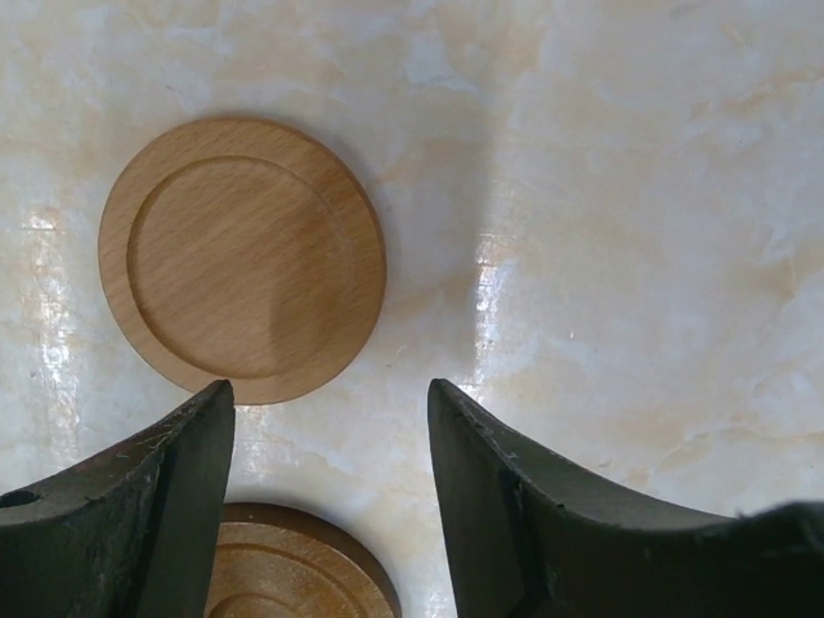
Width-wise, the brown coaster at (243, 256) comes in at nine centimetres.
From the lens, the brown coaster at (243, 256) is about seventeen centimetres away.
